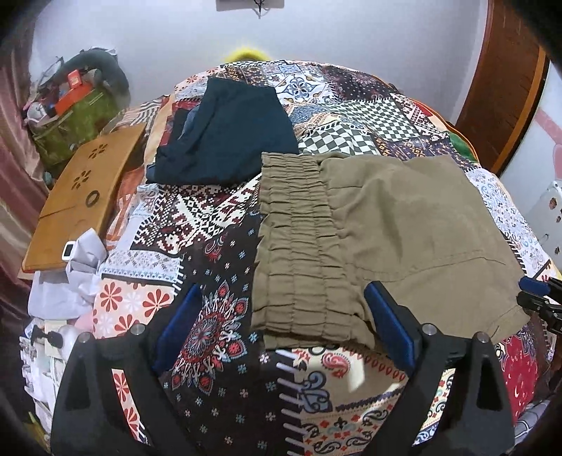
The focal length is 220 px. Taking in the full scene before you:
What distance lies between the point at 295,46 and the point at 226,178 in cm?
137.4

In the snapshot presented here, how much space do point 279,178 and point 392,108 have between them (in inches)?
22.31

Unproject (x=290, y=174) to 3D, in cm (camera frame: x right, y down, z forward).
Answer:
(0.7, -4.3, 17.6)

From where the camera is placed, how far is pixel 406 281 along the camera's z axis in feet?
0.376

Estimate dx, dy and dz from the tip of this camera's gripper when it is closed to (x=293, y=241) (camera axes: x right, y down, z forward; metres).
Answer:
(0.007, -0.025, 0.000)

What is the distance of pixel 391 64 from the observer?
1.210 m

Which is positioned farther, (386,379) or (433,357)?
(386,379)

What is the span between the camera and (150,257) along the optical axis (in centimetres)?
24.7

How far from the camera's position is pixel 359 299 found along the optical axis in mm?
106

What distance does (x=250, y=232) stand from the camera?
19.9 centimetres

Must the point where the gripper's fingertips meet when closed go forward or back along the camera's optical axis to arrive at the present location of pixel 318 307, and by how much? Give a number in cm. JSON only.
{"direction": "back", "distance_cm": 2.7}

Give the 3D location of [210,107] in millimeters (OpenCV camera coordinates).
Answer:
(-153, -256, 396)

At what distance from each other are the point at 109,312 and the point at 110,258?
0.281 ft

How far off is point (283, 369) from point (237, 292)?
78 mm

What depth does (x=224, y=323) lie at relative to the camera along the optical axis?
15.2 cm

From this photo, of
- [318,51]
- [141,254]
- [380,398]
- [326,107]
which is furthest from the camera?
[318,51]

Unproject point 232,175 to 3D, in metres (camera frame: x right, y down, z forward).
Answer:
(-0.081, -0.081, 0.335)

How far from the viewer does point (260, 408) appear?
9.3 centimetres

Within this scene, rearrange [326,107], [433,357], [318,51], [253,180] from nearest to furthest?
[433,357] < [253,180] < [326,107] < [318,51]

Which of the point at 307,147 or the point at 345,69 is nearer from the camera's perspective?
the point at 307,147

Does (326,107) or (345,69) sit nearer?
(326,107)

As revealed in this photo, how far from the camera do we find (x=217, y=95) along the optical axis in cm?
41.3

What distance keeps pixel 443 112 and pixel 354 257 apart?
257.6cm

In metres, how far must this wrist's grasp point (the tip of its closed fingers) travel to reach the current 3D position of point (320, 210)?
0.057

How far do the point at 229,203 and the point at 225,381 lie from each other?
0.229m

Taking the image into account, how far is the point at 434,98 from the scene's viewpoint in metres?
1.467

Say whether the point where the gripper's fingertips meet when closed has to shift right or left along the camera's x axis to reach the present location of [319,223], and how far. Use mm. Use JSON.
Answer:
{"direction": "right", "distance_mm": 25}
